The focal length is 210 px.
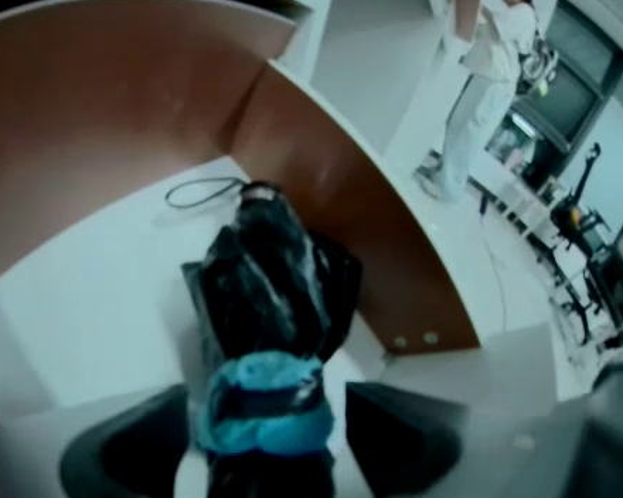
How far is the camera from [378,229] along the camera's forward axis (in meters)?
0.158

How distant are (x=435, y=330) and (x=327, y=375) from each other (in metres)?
0.099

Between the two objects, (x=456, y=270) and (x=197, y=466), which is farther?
(x=456, y=270)

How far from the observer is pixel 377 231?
15.9cm

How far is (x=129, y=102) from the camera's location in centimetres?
7.7

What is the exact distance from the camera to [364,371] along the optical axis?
18.6 centimetres

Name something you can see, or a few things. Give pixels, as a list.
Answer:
- person [492,53]
- umbrella [271,293]

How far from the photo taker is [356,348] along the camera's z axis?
0.628 ft

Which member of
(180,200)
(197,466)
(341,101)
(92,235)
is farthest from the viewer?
(341,101)

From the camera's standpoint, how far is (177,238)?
5.26 inches

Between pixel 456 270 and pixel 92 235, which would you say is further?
pixel 456 270

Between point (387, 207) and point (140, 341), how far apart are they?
18.0 centimetres

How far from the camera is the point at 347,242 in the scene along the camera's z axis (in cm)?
17.7

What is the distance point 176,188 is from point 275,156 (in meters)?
0.085

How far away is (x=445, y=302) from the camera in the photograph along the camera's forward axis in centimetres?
15.2

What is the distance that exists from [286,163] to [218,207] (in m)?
0.066

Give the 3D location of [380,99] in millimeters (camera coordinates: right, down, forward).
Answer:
(192, -394, 524)

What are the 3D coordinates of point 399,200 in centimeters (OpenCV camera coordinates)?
(5.8, -3.2, 14.0)
